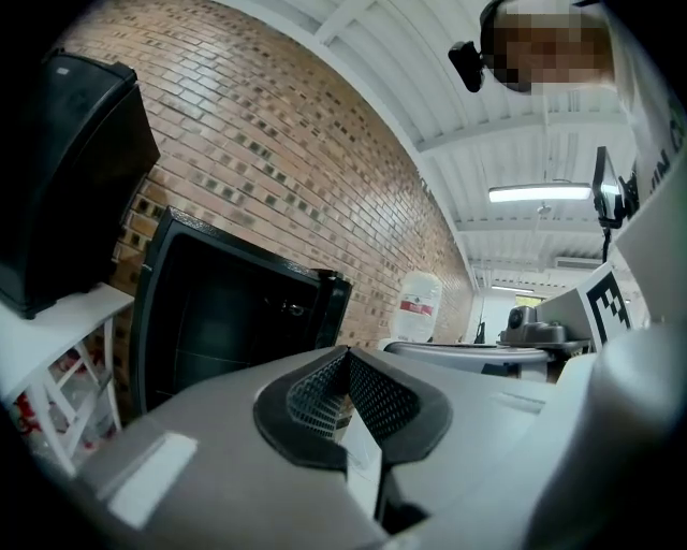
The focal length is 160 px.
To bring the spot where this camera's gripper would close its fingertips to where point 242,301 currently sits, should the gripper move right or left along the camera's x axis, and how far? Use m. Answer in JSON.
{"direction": "left", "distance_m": 0.367}

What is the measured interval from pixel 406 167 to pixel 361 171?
62.3 cm

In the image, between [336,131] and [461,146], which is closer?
[336,131]

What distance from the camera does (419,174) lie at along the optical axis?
1380mm

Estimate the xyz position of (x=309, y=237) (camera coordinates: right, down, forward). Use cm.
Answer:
(-16.8, -15.2, 73.0)

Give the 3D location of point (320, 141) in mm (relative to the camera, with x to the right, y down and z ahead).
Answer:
(-133, -674, 704)

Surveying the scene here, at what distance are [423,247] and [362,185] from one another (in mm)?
924

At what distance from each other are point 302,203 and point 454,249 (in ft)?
8.118

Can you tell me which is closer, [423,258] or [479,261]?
[423,258]

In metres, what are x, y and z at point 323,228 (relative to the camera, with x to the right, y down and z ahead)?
(-0.109, -0.208, 0.771)

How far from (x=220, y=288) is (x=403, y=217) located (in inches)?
49.30

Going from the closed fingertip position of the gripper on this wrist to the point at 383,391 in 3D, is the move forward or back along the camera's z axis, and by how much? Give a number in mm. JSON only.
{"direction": "back", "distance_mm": 37}

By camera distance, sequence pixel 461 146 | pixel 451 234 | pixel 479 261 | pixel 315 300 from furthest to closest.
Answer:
1. pixel 479 261
2. pixel 451 234
3. pixel 461 146
4. pixel 315 300

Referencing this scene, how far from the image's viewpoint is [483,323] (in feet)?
11.359

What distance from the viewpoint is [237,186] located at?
0.508 meters

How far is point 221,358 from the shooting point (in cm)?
44.7

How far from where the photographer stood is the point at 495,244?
2.459 m

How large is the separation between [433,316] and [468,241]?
284.0 centimetres

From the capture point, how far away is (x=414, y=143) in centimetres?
141.2

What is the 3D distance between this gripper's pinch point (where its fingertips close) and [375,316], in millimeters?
1022

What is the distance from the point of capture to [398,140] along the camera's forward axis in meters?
1.148

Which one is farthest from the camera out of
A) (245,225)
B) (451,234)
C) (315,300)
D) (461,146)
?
(451,234)

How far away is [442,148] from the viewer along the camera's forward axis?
1264mm

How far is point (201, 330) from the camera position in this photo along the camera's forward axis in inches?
16.09

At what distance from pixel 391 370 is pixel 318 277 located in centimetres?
30.1

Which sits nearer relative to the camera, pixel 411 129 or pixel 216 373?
pixel 216 373

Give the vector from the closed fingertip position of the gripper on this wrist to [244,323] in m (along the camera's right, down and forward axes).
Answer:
(-0.368, 0.135, 0.392)
